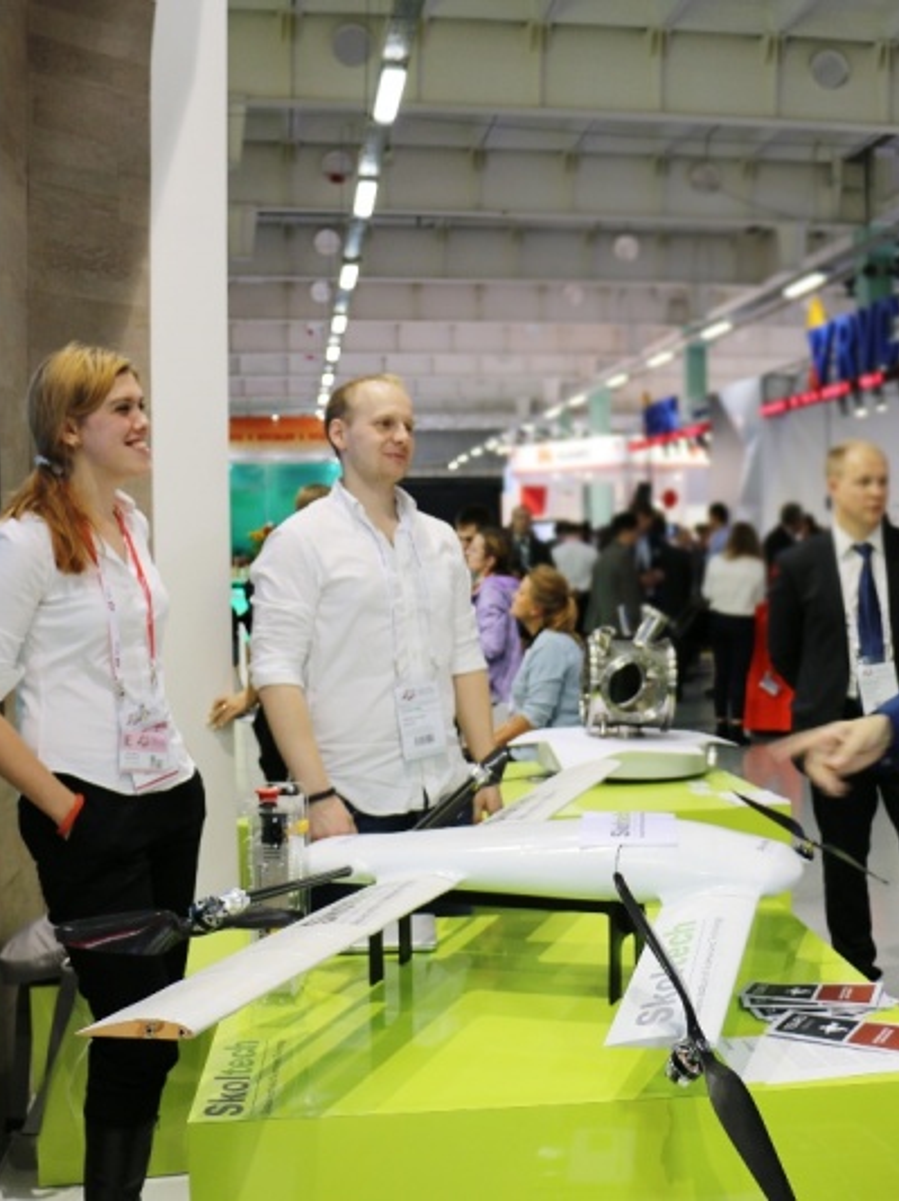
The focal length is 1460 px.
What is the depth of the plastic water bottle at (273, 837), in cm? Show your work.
Edge pixels: (269, 784), (269, 890)
Actual span ≈ 21.1 cm
Apparent span = 890 - 784 = 106 px
Depth = focal length · actual span / apparent span = 1460 · 21.1 / 106 = 290.6 cm
